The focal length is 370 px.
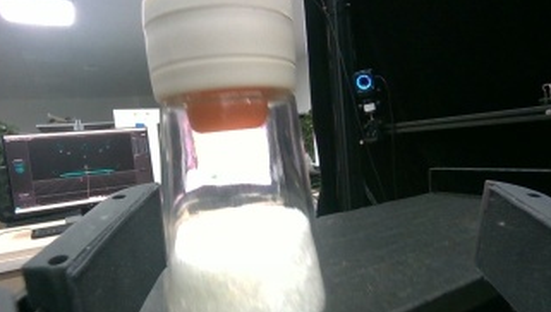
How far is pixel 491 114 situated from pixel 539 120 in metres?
0.12

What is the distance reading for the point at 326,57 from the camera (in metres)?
1.70

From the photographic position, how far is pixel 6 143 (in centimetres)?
152.9

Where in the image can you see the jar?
[232,179]

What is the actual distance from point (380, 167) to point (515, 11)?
0.69m

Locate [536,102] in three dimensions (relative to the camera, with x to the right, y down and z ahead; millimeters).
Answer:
(644, -134, 895)

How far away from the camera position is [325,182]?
1777 millimetres

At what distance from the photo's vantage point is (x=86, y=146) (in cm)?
166.2

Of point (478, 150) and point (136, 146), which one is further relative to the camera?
point (136, 146)

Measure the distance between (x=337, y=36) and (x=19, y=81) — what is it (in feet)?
15.55

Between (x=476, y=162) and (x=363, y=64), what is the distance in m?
0.62

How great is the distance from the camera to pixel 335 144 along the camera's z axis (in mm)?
1575

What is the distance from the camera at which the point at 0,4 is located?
127.54 inches

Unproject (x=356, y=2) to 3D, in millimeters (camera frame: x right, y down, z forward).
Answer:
(315, -596, 1459)

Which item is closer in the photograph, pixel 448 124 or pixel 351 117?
pixel 448 124

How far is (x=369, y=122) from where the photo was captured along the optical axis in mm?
1464

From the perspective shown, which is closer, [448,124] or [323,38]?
[448,124]

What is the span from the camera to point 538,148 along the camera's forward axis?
2.951 feet
